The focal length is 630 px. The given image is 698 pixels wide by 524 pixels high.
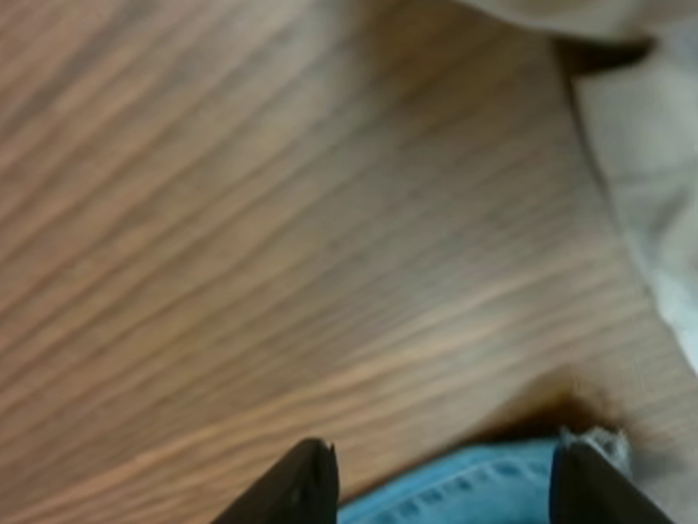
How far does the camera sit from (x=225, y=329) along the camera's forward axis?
8.22 inches

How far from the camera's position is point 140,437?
9.49 inches

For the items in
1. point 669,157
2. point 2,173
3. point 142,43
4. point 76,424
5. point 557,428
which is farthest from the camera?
point 76,424

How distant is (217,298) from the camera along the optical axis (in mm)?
202

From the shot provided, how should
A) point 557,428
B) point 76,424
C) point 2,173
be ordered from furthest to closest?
point 76,424 > point 557,428 > point 2,173

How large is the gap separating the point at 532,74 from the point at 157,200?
10.9 centimetres

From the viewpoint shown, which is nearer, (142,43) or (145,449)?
(142,43)

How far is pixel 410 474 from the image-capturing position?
23.6cm

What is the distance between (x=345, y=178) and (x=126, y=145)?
0.06 m

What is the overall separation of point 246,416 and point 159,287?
2.29 inches

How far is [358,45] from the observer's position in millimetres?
154

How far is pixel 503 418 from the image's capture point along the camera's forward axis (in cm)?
21.7

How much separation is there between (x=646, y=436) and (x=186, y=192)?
0.17 m

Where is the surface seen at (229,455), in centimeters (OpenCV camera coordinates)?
(-4.3, 7.1, 24.1)

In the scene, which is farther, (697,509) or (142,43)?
(697,509)

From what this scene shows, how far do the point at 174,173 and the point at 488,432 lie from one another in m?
0.14

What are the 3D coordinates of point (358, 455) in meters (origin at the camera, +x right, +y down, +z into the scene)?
(0.004, 0.071, 0.234)

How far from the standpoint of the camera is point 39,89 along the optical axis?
0.565ft

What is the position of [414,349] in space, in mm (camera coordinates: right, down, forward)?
(22, 28, 205)

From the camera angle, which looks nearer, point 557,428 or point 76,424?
point 557,428

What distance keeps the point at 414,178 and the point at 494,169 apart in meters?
0.02

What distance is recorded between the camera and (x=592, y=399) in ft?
0.68

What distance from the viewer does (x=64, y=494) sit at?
10.35 inches
